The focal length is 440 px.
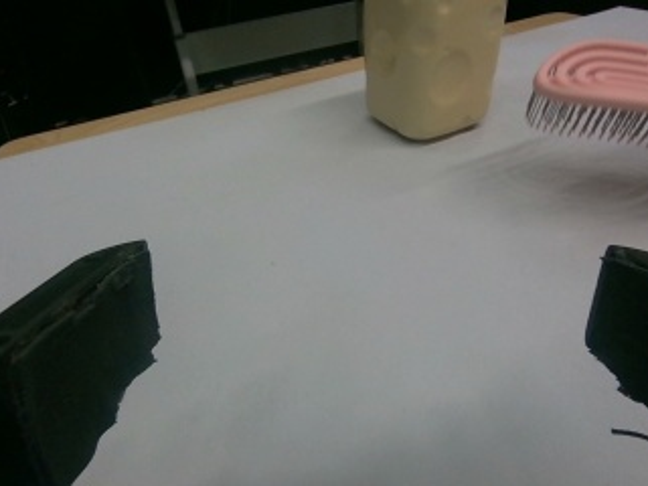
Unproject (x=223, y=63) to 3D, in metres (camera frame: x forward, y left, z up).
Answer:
(1.697, 0.386, 0.691)

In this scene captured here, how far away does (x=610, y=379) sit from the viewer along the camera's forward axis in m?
0.179

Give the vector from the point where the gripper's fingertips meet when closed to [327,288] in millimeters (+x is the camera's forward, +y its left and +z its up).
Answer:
(119, 10, -16)

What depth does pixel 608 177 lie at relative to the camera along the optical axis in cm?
29.3

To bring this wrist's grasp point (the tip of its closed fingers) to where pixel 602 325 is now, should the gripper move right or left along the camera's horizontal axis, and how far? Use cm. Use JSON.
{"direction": "right", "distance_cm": 4.4}

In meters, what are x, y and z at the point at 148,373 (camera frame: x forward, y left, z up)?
(0.200, 0.079, -0.059)

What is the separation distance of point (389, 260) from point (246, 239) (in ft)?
0.290

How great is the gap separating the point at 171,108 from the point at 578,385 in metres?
0.471

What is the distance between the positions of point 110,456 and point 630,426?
20.1 cm

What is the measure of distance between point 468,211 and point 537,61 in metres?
0.295

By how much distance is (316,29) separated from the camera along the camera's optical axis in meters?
1.747

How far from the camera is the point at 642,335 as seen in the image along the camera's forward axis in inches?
3.02

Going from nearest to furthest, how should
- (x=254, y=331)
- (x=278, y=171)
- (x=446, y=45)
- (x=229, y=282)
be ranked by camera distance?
(x=254, y=331)
(x=229, y=282)
(x=446, y=45)
(x=278, y=171)

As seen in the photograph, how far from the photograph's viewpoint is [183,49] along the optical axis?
61.95 inches

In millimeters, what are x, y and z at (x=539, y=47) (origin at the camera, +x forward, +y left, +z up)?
(505, -251, 227)

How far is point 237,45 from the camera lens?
1.673 metres

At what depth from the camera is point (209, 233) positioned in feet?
0.911

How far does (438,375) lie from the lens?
188 millimetres

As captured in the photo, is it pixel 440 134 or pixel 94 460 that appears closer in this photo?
pixel 94 460

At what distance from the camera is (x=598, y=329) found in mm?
87

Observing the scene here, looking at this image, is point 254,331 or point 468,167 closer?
point 254,331

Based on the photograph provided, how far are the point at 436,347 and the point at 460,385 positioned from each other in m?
0.021

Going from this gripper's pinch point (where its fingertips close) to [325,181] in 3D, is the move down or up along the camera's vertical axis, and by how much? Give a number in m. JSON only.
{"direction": "up", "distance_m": 0.052}

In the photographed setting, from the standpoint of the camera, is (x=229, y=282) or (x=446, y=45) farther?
(x=446, y=45)

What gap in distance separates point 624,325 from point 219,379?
0.160m

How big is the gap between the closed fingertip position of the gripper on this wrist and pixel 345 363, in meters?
0.095

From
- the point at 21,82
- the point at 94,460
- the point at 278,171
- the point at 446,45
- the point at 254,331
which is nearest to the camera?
the point at 94,460
